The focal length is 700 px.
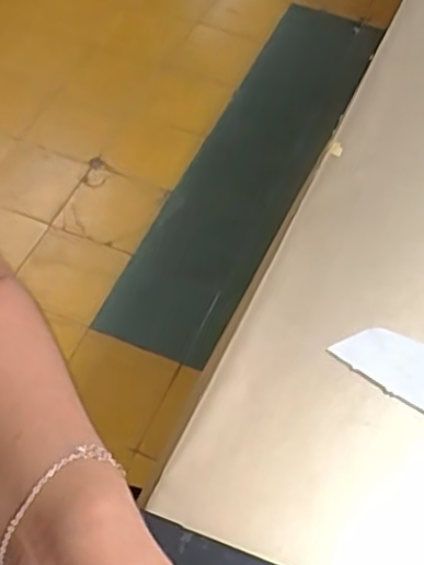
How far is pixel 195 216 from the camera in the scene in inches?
57.68

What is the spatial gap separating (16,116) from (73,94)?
153 millimetres

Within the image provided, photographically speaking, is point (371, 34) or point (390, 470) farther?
point (371, 34)

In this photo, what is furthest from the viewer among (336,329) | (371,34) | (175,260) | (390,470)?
(371,34)

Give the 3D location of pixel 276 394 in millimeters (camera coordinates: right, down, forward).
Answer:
(45, 79, 477)

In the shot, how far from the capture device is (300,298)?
20.65 inches

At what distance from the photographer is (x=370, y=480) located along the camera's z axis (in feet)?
1.430

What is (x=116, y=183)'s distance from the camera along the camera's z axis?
5.079 ft

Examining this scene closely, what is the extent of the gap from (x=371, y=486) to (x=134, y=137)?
140.3 cm

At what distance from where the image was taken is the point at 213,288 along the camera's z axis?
136.1 centimetres

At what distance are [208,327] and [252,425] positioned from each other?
90.2 cm

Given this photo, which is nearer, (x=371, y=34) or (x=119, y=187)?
(x=119, y=187)

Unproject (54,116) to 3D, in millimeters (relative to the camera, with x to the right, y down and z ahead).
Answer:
(-393, -402, 1791)

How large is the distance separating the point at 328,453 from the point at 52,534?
26.2 centimetres

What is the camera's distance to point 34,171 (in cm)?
160.4

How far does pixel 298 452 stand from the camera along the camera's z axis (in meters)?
0.448

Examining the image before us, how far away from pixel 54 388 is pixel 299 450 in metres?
0.206

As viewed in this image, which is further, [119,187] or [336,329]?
[119,187]

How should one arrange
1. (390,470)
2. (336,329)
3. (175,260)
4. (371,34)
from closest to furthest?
(390,470) → (336,329) → (175,260) → (371,34)

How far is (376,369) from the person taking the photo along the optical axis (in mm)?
488

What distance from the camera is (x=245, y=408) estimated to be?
46.9 cm

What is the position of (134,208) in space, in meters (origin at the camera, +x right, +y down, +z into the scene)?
(-0.163, -0.147, 1.487)
